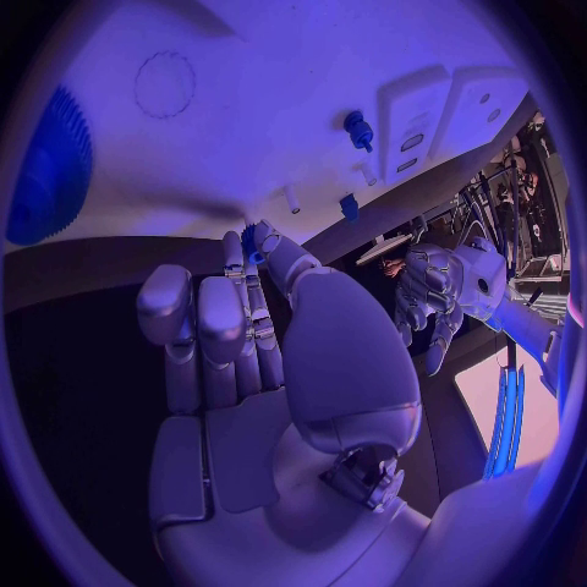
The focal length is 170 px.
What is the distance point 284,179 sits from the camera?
0.369ft

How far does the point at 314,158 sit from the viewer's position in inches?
4.03

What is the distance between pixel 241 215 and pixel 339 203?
12.2 cm

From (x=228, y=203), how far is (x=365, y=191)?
6.38 inches

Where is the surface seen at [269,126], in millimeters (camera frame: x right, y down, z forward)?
(-10, -68, 68)

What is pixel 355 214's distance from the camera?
6.83 inches

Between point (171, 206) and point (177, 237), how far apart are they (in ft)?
0.142

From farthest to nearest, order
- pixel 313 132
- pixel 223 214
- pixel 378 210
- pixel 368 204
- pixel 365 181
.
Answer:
pixel 378 210
pixel 368 204
pixel 365 181
pixel 223 214
pixel 313 132

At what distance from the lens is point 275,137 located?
7.6cm

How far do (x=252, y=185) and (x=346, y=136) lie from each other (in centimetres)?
7.1

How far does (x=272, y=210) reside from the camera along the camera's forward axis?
14.7 cm

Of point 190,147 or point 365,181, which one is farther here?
point 365,181

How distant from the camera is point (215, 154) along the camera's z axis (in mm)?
70

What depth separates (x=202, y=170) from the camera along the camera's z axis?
74 millimetres

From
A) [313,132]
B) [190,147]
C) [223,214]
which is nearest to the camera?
[190,147]

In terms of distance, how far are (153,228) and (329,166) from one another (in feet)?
0.455

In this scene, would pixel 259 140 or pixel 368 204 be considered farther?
pixel 368 204

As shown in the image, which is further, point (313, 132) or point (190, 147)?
point (313, 132)

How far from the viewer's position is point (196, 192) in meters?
0.086

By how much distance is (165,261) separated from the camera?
0.461 feet

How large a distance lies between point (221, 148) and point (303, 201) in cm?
9.9

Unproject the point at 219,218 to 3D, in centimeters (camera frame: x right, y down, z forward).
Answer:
(-5.6, -4.9, 12.1)

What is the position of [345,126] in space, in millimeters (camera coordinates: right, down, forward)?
(35, -83, 79)
